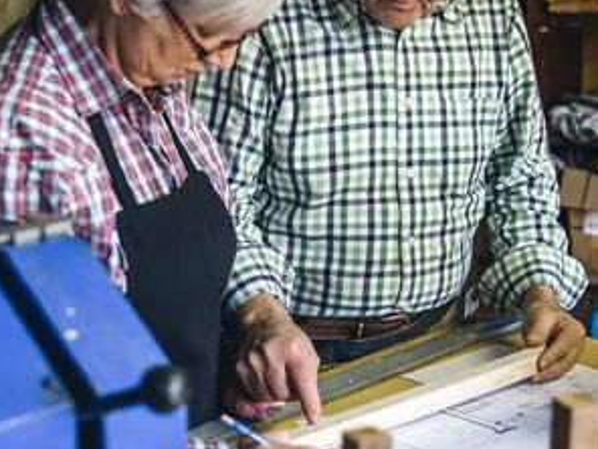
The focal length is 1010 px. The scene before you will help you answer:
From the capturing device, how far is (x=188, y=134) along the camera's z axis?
166 cm

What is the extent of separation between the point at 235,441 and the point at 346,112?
0.91 metres

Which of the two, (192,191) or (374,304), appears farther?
(374,304)

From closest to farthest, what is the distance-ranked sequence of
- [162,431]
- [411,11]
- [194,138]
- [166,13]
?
1. [162,431]
2. [166,13]
3. [194,138]
4. [411,11]

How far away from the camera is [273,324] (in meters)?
1.68

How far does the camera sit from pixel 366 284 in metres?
2.15

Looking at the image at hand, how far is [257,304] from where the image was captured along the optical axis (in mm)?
1776

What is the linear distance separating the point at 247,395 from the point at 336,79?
748mm

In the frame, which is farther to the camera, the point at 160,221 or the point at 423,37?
the point at 423,37

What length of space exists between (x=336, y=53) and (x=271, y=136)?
222mm

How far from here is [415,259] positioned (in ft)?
7.11

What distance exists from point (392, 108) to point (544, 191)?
1.32ft

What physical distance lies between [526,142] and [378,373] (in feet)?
2.61

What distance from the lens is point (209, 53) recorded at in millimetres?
1412

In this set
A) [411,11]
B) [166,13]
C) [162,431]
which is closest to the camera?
[162,431]

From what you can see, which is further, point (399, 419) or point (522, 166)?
point (522, 166)

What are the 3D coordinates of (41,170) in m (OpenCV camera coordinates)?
(-0.32, -0.07, 1.24)

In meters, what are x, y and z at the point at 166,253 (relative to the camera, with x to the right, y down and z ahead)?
(-0.19, 0.04, 1.47)

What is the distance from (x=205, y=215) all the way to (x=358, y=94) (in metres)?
0.67

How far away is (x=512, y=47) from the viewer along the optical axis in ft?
7.39

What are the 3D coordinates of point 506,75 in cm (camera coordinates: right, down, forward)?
(46, -33, 222)

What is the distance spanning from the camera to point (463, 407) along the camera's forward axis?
1604 mm

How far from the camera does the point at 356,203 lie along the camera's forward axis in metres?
2.12
